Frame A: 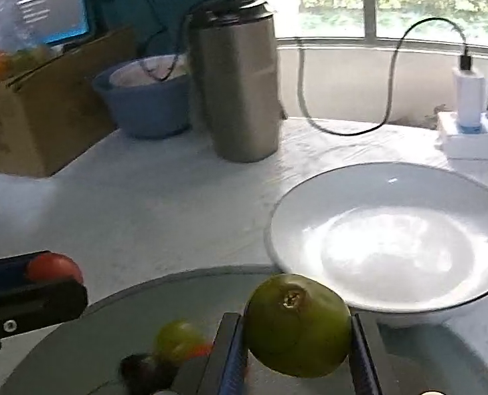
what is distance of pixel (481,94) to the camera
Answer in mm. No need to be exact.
I'd estimate 362 millimeters.

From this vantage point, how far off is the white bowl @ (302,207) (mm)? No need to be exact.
Roughly 314 millimeters.

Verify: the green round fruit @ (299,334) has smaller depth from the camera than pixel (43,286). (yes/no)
Yes

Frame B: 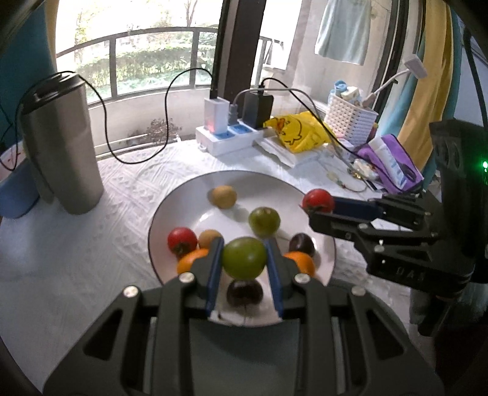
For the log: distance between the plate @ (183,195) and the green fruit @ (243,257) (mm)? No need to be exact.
About 117 millimeters, straight-line.

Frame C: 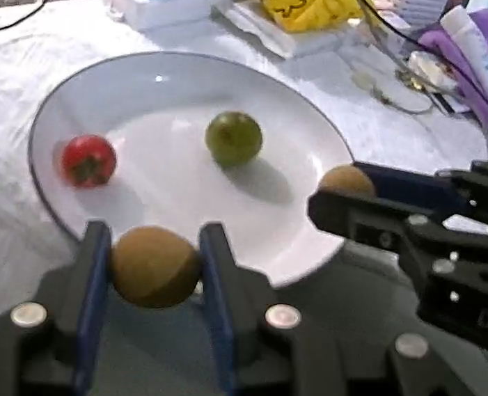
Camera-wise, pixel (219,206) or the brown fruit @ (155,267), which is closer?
It's the brown fruit @ (155,267).

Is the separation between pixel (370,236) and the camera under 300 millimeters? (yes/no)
Yes

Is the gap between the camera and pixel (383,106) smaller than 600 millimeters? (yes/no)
Yes

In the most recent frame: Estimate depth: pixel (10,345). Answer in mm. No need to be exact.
Estimated at 64 millimeters.

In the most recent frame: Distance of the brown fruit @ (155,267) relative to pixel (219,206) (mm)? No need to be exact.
Roughly 122 millimeters in a straight line.

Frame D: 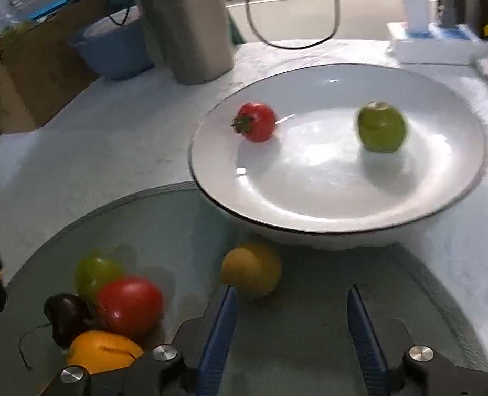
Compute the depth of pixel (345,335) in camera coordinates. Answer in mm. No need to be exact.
121 millimeters from the camera.

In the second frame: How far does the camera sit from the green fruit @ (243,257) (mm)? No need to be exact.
Maybe 104 millimeters.

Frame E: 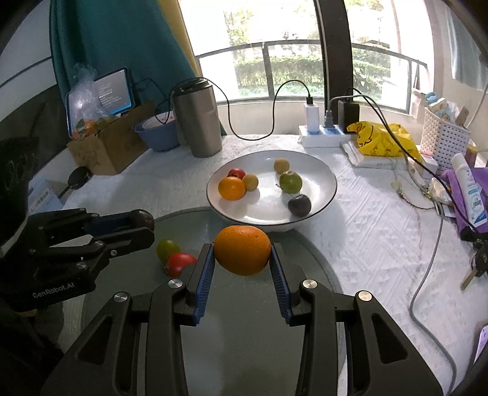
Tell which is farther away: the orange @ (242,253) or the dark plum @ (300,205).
the dark plum

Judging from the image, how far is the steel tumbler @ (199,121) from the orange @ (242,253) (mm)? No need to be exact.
My estimate is 319 millimeters.

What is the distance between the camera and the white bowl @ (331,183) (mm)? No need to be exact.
The camera is 227 millimeters from the white bowl @ (331,183).

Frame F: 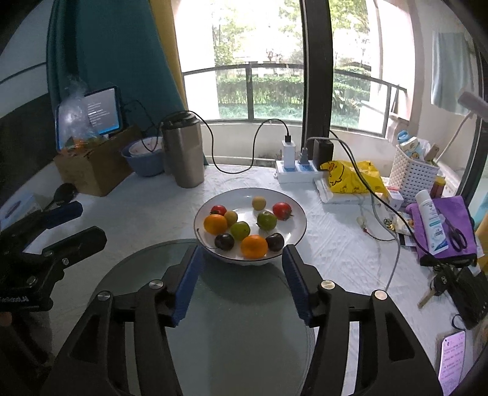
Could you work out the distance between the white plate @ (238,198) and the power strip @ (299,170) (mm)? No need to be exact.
They're about 163 millimeters apart.

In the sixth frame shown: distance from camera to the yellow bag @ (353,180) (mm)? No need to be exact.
The depth is 319 millimeters.

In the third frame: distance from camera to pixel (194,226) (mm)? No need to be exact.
212 millimeters or so.

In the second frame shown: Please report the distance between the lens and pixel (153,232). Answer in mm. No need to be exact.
Looks like 150 millimeters.

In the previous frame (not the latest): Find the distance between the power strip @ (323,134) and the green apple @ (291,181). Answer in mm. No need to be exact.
The distance is about 185 millimeters.

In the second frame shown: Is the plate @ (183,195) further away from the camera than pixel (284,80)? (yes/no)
No

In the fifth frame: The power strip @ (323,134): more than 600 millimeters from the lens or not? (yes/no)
No

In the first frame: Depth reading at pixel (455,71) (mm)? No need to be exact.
About 379 millimeters.

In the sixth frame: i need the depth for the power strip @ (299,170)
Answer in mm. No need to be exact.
The power strip @ (299,170) sits about 416 millimeters away.

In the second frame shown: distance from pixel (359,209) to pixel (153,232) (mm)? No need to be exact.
I get 188 millimeters.

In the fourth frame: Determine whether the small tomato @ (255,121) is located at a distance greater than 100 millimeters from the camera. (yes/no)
Yes

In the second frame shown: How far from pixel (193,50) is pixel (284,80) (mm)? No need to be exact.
I get 1010 millimeters.

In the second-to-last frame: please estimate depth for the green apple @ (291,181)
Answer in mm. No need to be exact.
Around 239 millimeters.

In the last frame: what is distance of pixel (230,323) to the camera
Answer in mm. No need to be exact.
Approximately 184 millimeters.

